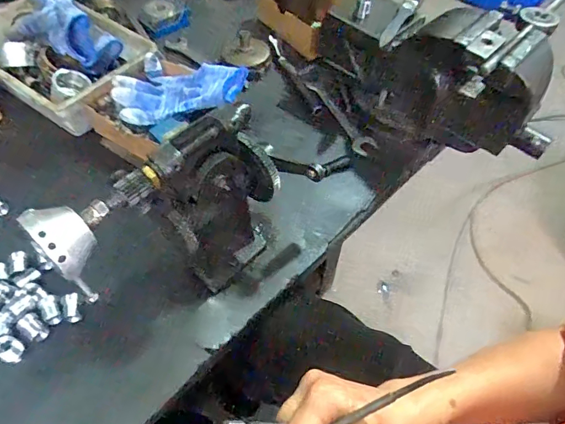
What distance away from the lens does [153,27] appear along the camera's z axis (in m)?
0.73

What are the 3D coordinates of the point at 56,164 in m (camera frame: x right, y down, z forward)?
(-0.313, -0.065, 0.593)

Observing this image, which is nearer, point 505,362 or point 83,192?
point 505,362

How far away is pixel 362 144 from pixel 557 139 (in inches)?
54.29

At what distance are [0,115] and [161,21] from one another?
30.2cm

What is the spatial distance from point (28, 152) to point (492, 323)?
1.07 m

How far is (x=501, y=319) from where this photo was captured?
3.579 feet

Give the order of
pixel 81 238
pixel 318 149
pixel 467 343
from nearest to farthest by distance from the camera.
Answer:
1. pixel 81 238
2. pixel 318 149
3. pixel 467 343

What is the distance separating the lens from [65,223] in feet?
0.93

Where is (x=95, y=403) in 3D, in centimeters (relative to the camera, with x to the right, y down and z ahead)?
(-17.9, 18.4, 41.2)

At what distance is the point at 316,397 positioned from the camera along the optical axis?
299 millimetres

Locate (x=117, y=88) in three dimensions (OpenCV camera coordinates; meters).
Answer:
(-0.213, -0.159, 0.556)

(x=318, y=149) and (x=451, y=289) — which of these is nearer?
(x=318, y=149)

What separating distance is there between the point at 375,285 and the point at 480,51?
75.8 cm

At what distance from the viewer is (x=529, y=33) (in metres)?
0.52

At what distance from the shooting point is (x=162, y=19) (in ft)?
2.41

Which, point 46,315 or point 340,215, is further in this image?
point 340,215

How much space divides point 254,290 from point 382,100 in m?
0.32

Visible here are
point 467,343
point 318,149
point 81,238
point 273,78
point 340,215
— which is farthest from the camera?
point 467,343

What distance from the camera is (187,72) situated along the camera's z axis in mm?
610

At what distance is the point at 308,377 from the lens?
1.080 ft

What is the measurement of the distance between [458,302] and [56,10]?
3.439ft

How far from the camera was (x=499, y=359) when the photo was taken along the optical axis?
39.0 cm
